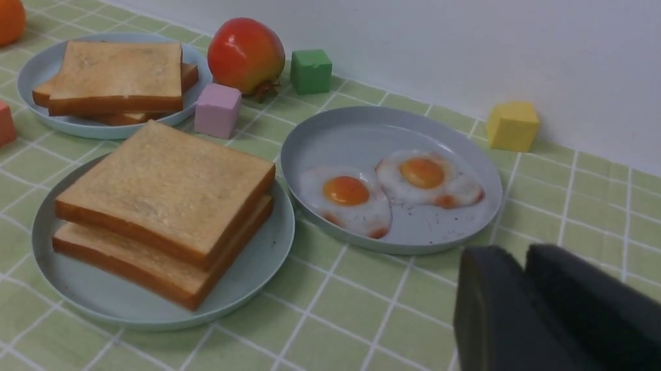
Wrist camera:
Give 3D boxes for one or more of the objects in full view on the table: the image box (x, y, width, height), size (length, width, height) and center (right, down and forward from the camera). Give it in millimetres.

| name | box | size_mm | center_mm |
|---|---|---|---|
| gray plate | [32, 156, 263, 175] | [187, 122, 19] | [-117, 52, 408] |

